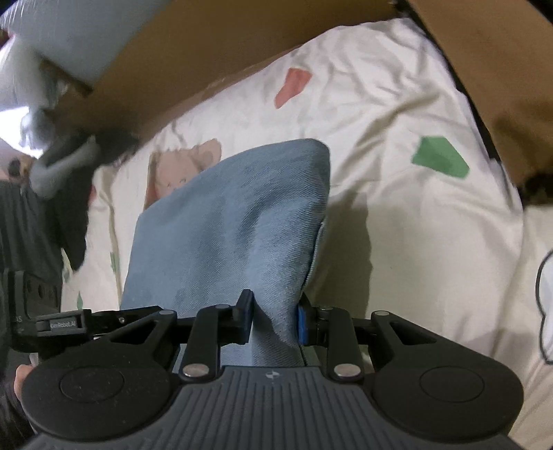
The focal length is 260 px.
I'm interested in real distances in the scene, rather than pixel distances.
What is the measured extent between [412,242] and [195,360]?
0.181 meters

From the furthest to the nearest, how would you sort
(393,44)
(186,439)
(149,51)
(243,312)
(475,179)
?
(149,51) > (393,44) > (475,179) > (243,312) > (186,439)

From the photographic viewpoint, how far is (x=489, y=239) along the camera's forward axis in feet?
0.473

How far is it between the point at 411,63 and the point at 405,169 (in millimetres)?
156

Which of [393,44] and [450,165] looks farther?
[393,44]

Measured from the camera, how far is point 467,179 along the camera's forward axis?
0.167 meters

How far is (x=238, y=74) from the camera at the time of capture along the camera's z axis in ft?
1.460

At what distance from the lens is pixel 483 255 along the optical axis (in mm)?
145

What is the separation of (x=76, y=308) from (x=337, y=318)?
0.666 metres

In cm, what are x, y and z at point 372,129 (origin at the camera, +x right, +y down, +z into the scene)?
(9.6, -10.6, 22.7)

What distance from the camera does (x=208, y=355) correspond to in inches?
2.45

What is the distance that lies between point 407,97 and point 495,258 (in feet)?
0.586

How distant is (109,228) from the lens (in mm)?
461

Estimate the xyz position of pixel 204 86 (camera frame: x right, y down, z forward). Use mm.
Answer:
(-164, -349, 507)

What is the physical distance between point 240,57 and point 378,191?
0.412 meters

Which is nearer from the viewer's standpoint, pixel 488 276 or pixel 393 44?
pixel 488 276

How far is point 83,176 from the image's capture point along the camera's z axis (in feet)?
1.742

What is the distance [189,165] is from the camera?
1.242 feet

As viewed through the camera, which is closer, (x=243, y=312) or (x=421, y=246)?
(x=243, y=312)

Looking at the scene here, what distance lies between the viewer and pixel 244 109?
1.194 ft

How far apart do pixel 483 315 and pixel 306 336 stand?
5.68 inches

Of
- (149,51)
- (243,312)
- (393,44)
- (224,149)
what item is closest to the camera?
(243,312)

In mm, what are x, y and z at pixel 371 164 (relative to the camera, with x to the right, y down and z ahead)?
(90, -68, 224)
